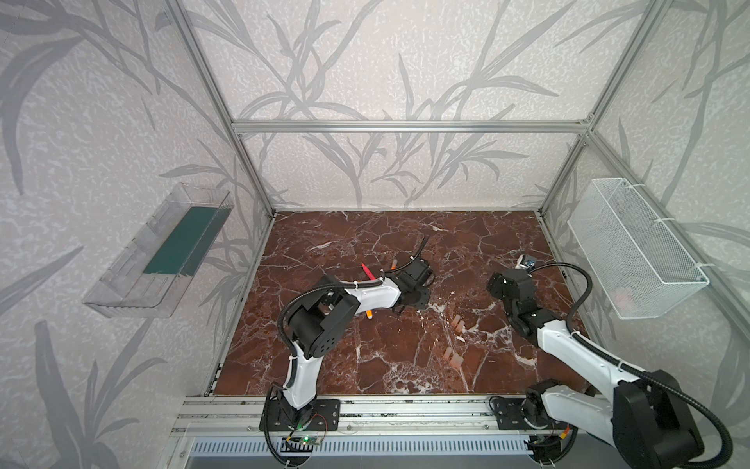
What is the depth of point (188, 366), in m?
0.796
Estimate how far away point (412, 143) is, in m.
1.049
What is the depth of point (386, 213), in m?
1.228
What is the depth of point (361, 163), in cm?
110.8
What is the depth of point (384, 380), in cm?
81.2
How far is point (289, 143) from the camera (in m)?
1.033
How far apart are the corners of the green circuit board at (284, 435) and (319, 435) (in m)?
0.085
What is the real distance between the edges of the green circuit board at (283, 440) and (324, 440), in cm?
10.0
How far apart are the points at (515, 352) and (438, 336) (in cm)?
22.9
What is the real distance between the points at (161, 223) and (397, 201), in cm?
80.7
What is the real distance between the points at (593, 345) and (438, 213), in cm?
78.7
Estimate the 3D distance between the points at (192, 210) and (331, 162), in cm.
49.0
